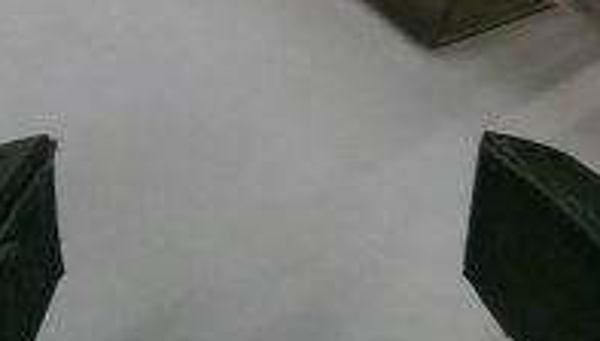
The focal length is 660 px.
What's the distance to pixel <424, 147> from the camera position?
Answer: The depth is 18.1 centimetres.
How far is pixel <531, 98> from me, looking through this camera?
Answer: The depth is 20.3 centimetres.
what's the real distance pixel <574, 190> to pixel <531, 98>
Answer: Roughly 12.3 centimetres.
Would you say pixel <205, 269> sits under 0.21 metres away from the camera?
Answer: Yes
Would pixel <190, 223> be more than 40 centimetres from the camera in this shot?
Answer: No
